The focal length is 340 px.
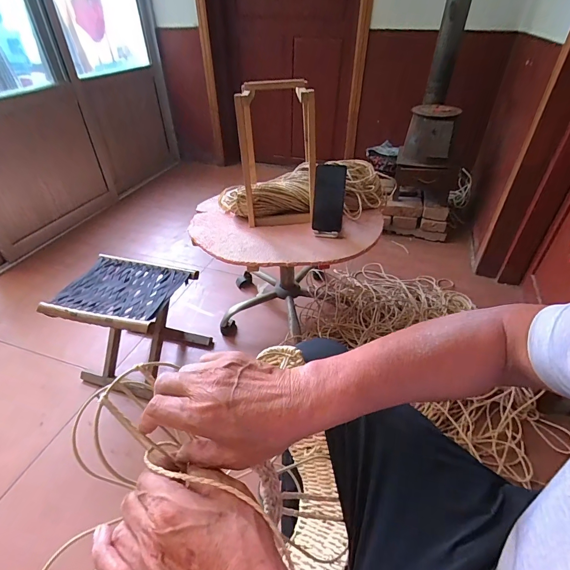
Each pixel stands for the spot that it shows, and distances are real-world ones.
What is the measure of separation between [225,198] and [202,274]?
1.601ft

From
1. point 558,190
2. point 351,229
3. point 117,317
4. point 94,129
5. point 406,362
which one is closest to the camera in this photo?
point 406,362

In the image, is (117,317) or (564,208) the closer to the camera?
(117,317)

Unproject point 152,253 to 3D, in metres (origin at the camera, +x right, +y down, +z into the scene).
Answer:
(-0.591, -0.141, 1.542)

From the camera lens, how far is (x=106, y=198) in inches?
70.97

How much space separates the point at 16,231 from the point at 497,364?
1.75 m

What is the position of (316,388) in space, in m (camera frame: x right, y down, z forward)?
(0.028, 0.094, 0.313)

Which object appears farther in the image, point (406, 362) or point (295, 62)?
point (295, 62)

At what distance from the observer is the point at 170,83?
1.92m

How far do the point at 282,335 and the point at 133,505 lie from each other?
929 millimetres

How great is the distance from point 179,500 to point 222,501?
34mm

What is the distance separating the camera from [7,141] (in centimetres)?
134.2

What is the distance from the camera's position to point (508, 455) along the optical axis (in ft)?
2.74

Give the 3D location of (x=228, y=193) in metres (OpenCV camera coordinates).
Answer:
(-0.161, -0.257, 0.976)

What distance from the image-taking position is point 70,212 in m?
1.65

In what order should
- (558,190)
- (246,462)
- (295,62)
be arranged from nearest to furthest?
1. (246,462)
2. (558,190)
3. (295,62)

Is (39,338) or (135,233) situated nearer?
(39,338)

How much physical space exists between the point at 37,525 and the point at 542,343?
991 millimetres

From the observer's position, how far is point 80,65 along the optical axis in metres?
1.60

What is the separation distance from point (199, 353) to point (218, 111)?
1.47 m

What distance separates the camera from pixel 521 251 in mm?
1303

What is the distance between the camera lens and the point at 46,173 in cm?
150.0

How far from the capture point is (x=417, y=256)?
153.0 cm
